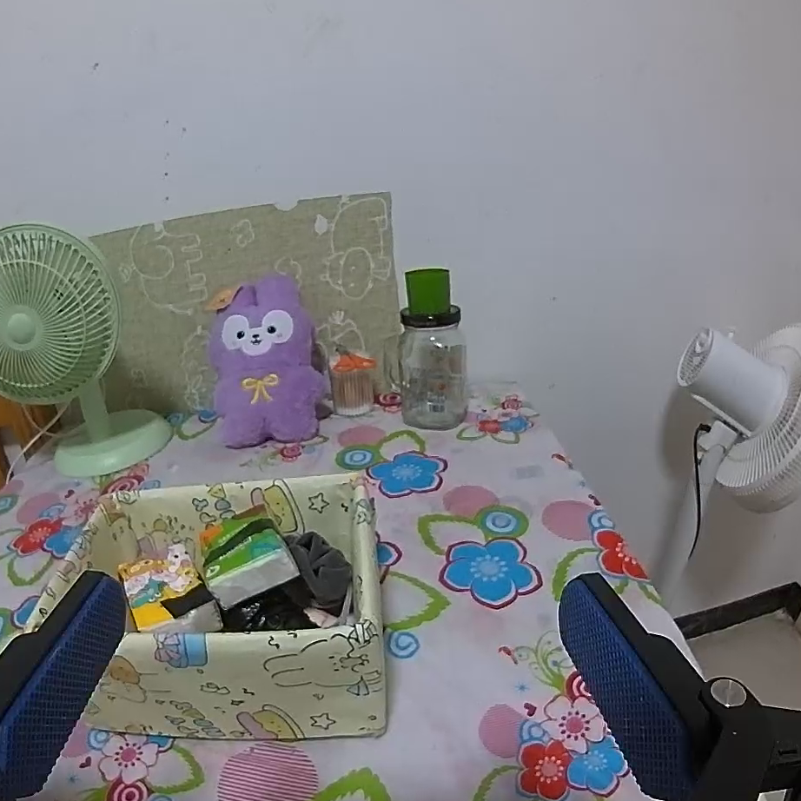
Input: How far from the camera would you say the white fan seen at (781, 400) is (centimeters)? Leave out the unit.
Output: 54.6
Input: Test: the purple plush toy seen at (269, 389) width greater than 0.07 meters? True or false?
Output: true
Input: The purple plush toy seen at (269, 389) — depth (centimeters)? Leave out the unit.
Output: 63.1
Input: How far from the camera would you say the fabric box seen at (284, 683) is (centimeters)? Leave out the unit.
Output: 24.6
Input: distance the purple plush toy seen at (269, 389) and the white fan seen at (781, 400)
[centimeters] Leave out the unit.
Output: 69.0
